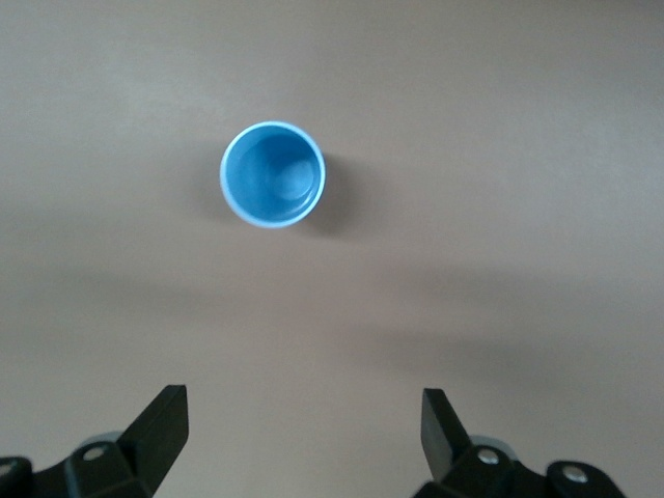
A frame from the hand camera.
**Question:** Which is nearer in depth, the spot at pixel (311, 413) or the spot at pixel (601, 93)? Reply in plain English.
**Answer:** the spot at pixel (601, 93)

**Question:** Distance of the spot at pixel (472, 308) from camera < 590 mm?
**Answer:** yes

**Question:** Give me the range from the camera to the spot at pixel (516, 66). No need to be exact. Reply in plain English.
**Answer:** The spot at pixel (516, 66) sits about 377 mm away.

**Question:** For this image, determine the depth of the spot at pixel (299, 97). No need to be exact. Reply in plain English.
**Answer:** I'd estimate 388 mm.

**Question:** How distant is the spot at pixel (493, 167) from the spot at pixel (516, 66)? No need to be exact. Reply in plain English.
**Answer:** Approximately 95 mm.

**Question:** If I'm looking through this camera, how far away is the spot at pixel (493, 167)? No need to be exact. Reply in plain English.
**Answer:** It's about 394 mm away.

